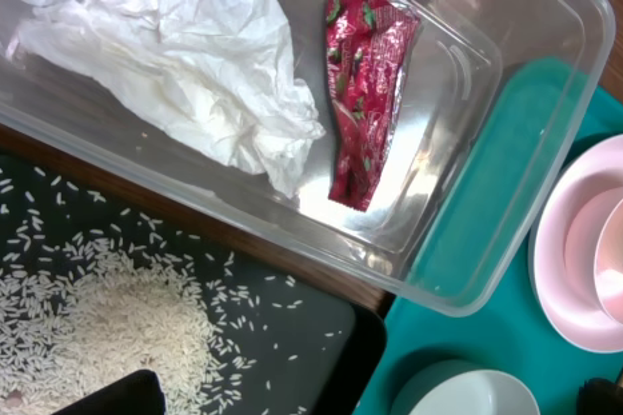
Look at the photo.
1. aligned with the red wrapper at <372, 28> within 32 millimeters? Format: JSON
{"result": false}
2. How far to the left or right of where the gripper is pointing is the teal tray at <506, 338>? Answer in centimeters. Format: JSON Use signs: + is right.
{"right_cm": 11.3}
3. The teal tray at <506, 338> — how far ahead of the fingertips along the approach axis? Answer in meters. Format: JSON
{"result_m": 0.221}
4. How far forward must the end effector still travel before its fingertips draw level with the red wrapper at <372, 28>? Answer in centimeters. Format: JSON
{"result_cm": 21.5}
